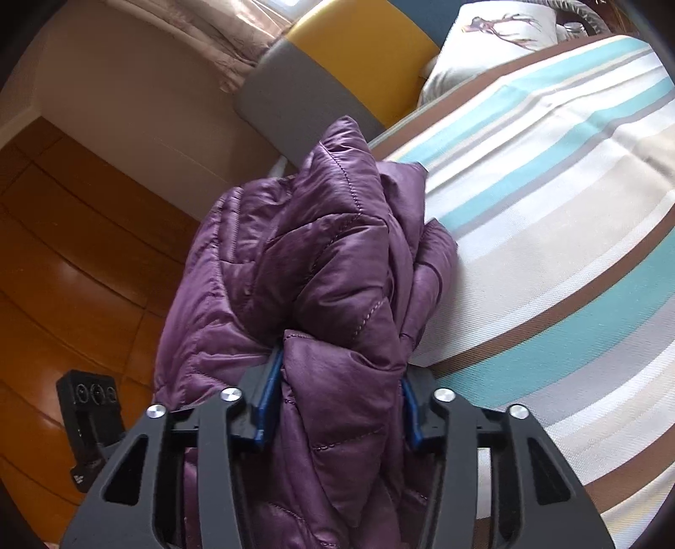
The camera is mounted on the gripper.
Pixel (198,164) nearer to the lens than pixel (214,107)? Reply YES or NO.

NO

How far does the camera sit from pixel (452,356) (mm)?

115

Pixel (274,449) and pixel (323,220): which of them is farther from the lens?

pixel (323,220)

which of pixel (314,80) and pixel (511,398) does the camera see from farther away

pixel (314,80)

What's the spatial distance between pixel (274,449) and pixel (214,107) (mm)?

1467

